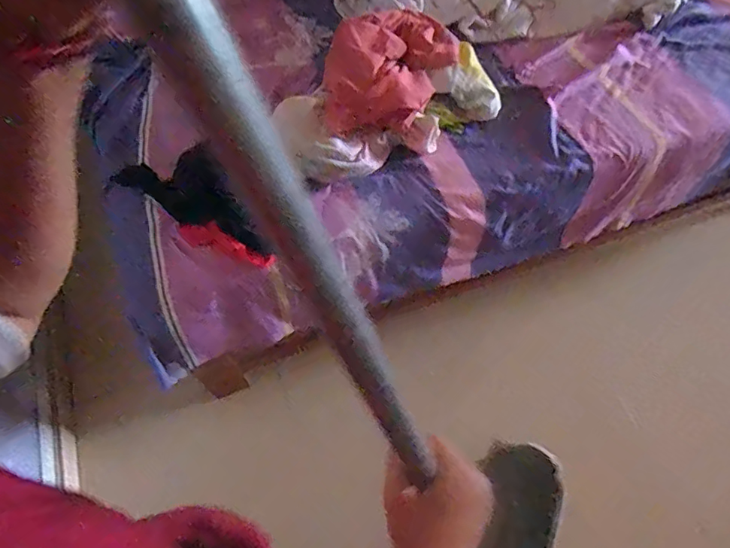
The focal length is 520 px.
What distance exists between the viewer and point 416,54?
103.8cm

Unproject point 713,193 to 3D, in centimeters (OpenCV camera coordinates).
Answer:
(85.6, -19.9, 131.3)

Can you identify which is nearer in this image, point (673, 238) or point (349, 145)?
point (349, 145)

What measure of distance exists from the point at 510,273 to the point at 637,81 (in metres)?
0.49

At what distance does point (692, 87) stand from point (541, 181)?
415 millimetres

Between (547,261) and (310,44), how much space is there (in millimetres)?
813

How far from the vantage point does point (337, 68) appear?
984 millimetres

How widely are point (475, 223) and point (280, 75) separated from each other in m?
0.60

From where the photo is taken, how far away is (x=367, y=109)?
0.98 meters

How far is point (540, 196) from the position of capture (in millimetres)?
1046

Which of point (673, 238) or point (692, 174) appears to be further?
point (673, 238)

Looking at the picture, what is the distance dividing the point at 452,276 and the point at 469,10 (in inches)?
24.86

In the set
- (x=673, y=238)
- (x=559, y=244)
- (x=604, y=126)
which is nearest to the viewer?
(x=604, y=126)

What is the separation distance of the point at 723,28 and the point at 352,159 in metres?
0.90

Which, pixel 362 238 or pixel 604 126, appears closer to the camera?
pixel 362 238

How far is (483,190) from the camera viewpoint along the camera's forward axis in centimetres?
101.6

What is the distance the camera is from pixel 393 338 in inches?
49.22

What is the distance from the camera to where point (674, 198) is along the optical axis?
1234mm

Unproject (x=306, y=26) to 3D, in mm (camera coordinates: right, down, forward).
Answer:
(-152, -639, 1328)

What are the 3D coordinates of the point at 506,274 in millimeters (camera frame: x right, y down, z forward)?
(344, 0, 1277)

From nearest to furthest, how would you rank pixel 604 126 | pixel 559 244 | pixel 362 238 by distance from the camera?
pixel 362 238 → pixel 604 126 → pixel 559 244

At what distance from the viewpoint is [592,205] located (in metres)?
1.14

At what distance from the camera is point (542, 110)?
110.2cm
